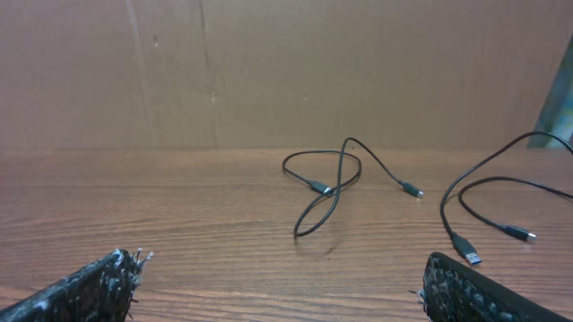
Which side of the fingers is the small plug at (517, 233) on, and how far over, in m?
0.297 metres to the right
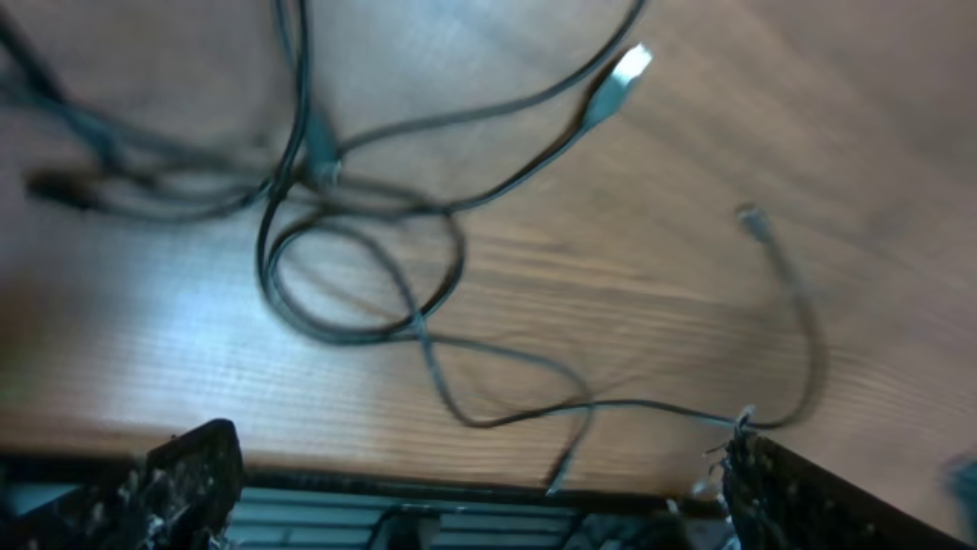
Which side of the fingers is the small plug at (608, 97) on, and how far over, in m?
0.065 metres to the right
